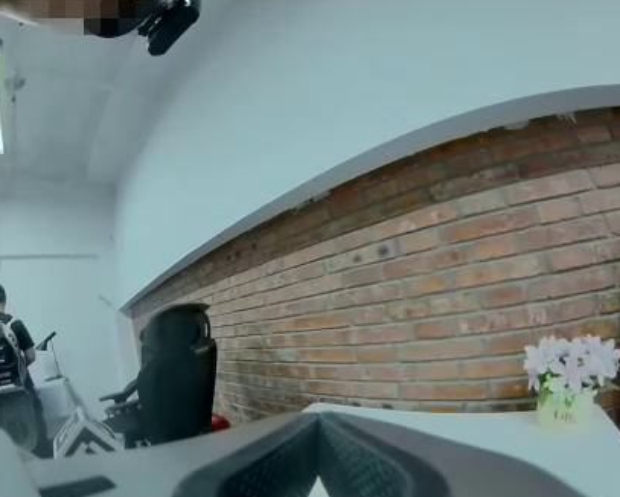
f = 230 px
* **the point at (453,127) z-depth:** 481 millimetres
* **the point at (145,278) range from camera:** 1493 millimetres
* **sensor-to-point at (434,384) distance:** 504 millimetres
